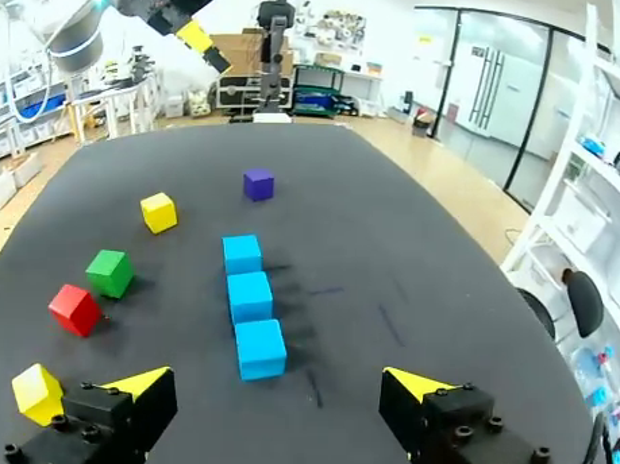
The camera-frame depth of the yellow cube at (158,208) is 0.280 metres.
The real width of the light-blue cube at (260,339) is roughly 0.029 metres.
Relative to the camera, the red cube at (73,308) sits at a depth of 0.177 metres.
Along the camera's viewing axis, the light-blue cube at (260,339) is 0.180 metres out.
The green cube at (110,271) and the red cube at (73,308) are 0.046 metres apart.
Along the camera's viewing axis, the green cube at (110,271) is 0.208 metres out.
